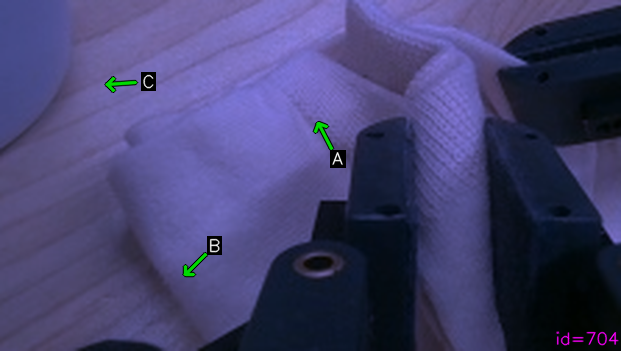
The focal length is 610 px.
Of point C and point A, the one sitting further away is point C.
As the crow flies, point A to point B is 3.5 centimeters.
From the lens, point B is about 9.8 centimeters away.
